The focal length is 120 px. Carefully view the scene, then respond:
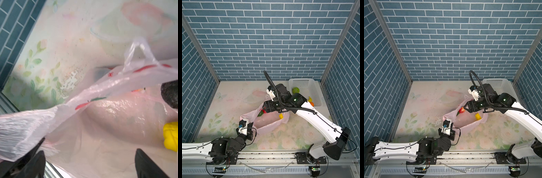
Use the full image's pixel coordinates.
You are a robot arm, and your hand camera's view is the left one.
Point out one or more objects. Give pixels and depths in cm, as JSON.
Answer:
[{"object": "avocado", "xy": [176, 95], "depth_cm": 28.2}]

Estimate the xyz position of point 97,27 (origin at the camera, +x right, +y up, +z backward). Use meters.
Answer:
(0.031, 0.223, -0.450)

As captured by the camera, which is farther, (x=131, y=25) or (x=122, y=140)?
(x=131, y=25)

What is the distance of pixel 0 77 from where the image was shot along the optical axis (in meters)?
0.599

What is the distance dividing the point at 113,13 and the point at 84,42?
145mm

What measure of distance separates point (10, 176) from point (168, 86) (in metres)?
0.363

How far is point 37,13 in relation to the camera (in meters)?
0.607

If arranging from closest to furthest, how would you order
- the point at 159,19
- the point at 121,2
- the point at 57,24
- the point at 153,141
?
the point at 153,141 → the point at 159,19 → the point at 121,2 → the point at 57,24

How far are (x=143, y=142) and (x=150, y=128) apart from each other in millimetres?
42

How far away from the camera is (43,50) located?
53.5cm

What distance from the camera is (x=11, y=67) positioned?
619 mm

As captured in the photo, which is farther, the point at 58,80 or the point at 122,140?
the point at 58,80

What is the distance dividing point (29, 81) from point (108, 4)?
453 mm

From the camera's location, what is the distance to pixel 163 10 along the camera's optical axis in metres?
0.372

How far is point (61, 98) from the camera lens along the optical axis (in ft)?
1.478

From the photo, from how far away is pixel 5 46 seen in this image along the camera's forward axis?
0.557 metres

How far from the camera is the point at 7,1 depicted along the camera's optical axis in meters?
0.490

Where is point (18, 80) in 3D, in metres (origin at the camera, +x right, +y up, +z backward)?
(-0.342, 0.040, -0.557)
